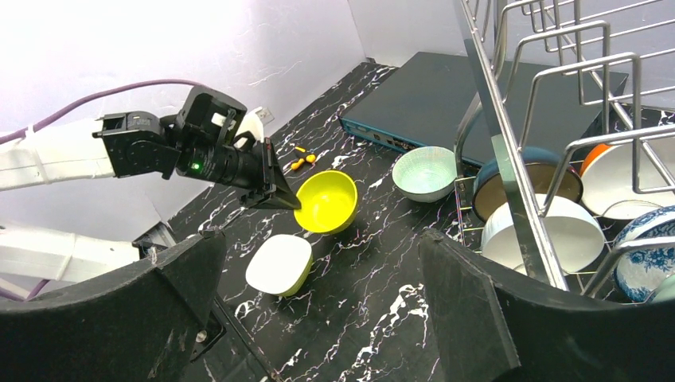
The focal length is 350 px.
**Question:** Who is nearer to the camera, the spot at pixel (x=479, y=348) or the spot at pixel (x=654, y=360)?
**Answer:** The spot at pixel (x=654, y=360)

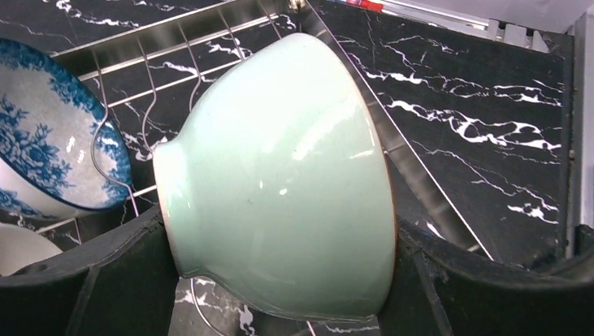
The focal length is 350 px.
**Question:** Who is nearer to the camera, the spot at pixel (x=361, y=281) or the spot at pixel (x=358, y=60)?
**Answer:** The spot at pixel (x=361, y=281)

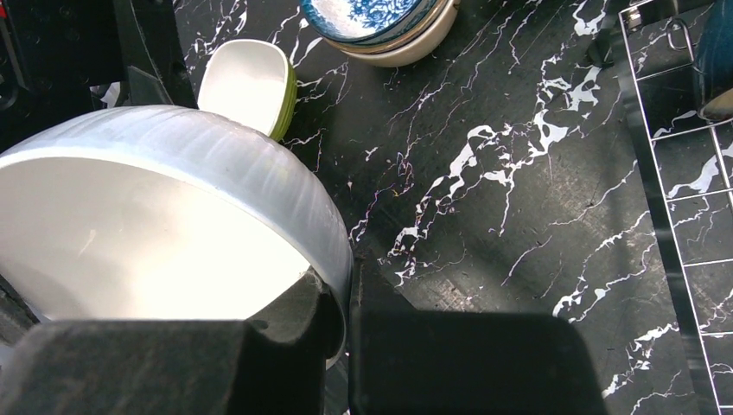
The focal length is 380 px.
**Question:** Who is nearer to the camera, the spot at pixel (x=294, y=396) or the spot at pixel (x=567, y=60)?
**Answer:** The spot at pixel (x=294, y=396)

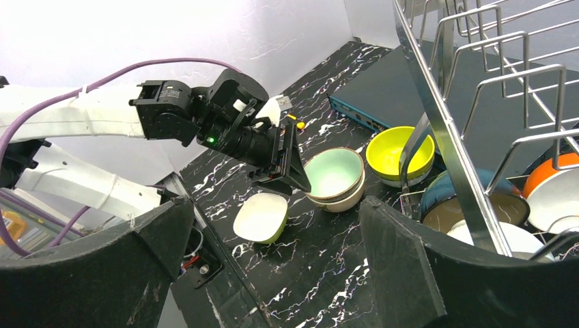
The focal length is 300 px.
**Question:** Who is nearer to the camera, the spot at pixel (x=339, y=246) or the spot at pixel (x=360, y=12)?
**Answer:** The spot at pixel (x=339, y=246)

